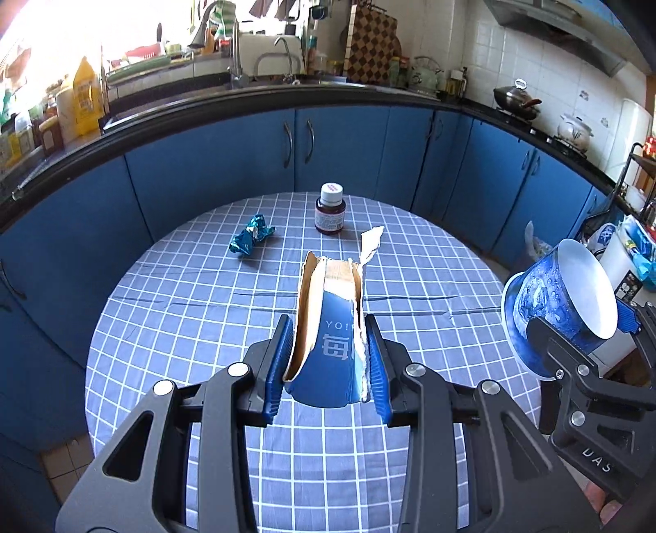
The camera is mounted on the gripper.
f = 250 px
How much distance separates the camera from point (122, 287)?
a) 27.3 cm
b) 41.1 cm
-> a)
Report the depth value at point (304, 474).
a) 32.3 cm
b) 15.6 cm
-> b)
Estimate the true distance between point (304, 474) and point (289, 420).
a) 5.4 cm
b) 3.6 cm
-> a)
